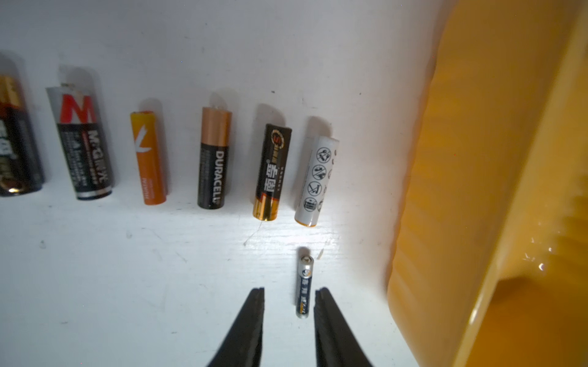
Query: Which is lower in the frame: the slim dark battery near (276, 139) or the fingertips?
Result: the fingertips
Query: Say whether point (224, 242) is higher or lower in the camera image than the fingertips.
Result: higher
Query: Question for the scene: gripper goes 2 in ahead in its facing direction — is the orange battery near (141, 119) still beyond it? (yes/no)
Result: no
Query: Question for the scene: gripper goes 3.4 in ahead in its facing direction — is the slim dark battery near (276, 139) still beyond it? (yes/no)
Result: no
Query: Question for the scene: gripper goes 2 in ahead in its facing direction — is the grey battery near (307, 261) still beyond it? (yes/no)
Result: no
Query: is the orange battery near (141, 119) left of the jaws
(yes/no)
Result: yes
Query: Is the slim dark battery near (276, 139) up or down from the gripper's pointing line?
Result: up
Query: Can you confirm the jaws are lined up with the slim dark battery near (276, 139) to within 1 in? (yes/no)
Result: no
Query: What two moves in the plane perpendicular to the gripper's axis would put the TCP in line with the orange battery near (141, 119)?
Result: 2.7 in left; 2.7 in up
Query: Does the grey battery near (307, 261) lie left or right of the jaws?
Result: right
